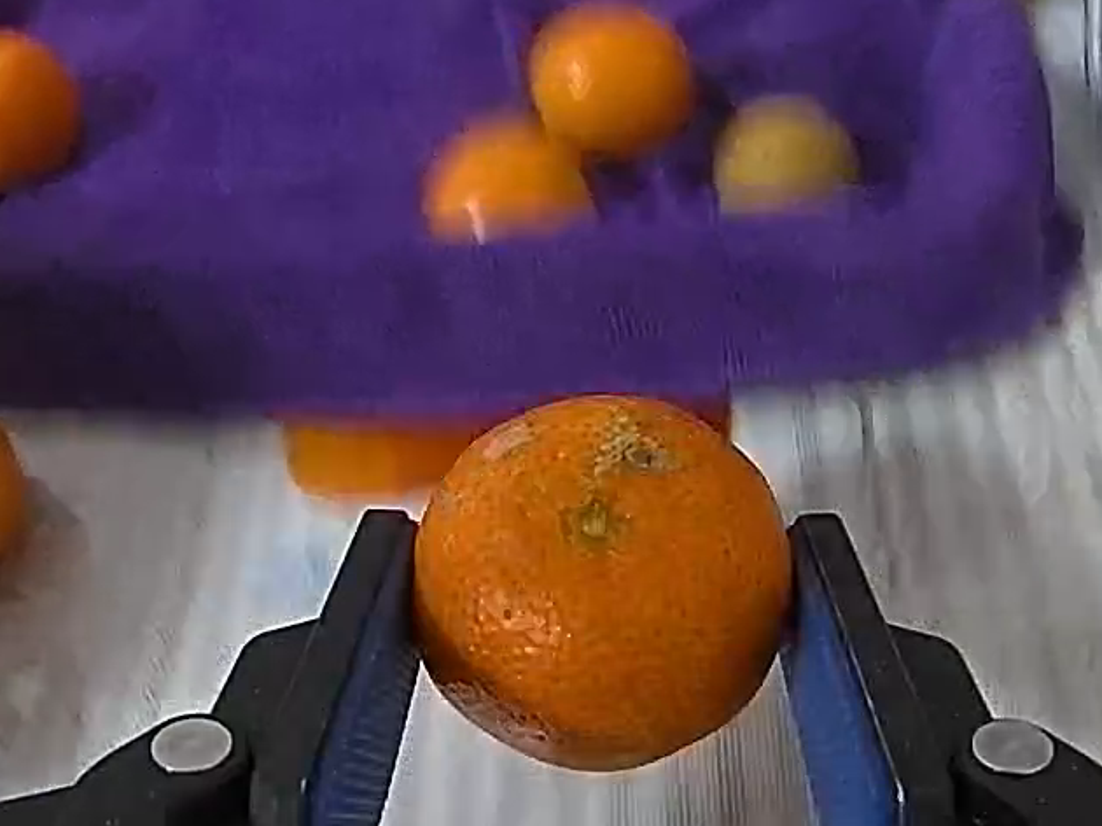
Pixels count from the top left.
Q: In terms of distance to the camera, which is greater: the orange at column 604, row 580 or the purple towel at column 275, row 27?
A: purple towel
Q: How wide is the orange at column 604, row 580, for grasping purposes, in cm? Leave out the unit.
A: 3.6
